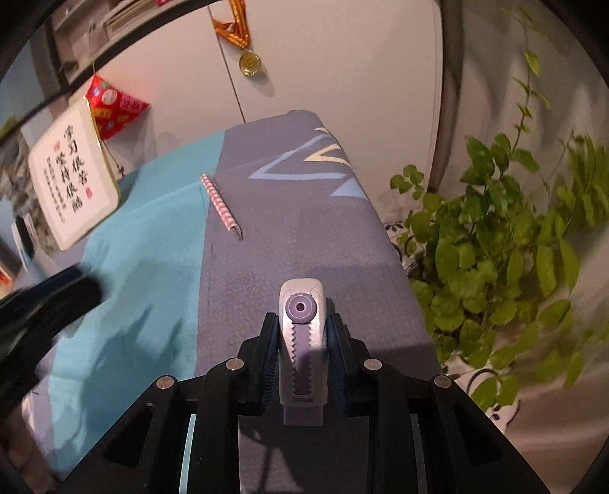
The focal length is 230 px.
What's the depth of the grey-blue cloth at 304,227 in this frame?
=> It's 7.6 inches away.
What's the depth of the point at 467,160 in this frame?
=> It's 21.3 inches away.
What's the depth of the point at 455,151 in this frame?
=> It's 22.6 inches away.
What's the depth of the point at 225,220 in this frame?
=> It's 8.2 inches away.
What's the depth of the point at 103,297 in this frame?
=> It's 7.5 inches away.
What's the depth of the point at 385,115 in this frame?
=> It's 20.0 inches away.
